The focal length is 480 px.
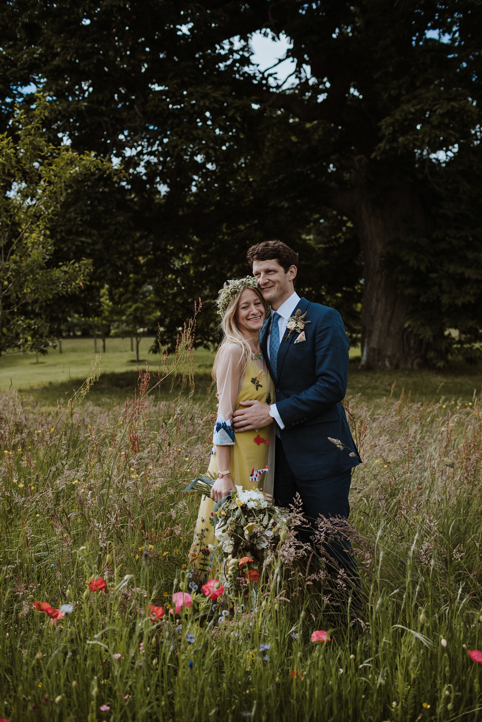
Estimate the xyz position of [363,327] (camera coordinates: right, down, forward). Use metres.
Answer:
(3.78, -1.03, 14.93)

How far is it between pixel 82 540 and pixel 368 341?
12783mm

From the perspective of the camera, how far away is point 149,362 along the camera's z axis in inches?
1012

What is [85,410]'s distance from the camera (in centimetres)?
649

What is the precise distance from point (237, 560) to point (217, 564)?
339 millimetres

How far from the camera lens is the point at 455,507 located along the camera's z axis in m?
3.28

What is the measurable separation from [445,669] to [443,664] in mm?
213

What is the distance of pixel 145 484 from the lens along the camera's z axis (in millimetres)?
3262

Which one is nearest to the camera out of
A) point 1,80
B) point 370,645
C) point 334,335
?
point 370,645

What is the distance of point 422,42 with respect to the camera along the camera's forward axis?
12133mm

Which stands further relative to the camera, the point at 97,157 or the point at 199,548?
the point at 97,157

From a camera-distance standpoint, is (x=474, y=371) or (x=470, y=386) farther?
(x=474, y=371)

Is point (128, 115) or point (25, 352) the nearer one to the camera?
point (25, 352)

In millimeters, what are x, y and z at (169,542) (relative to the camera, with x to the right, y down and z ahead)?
(-421, 1070, 2859)

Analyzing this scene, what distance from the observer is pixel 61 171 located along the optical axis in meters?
6.55

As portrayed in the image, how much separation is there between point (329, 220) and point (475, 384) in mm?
9333

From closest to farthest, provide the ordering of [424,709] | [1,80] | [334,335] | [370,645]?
[424,709] < [370,645] < [334,335] < [1,80]

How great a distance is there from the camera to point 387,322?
14219mm

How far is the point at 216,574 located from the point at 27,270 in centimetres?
536

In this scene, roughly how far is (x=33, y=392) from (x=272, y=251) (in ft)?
38.4

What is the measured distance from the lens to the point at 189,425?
454cm

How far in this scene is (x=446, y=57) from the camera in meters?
11.7

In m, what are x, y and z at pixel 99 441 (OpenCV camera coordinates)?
(-1.36, 0.78, 4.65)
